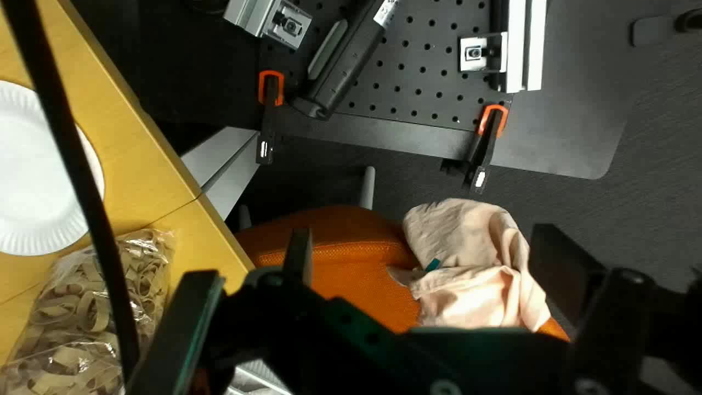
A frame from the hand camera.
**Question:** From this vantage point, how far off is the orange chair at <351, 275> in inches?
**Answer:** about 35.3 inches

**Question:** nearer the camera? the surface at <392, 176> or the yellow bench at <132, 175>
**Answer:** the yellow bench at <132, 175>

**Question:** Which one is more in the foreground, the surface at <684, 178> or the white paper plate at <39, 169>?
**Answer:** the white paper plate at <39, 169>

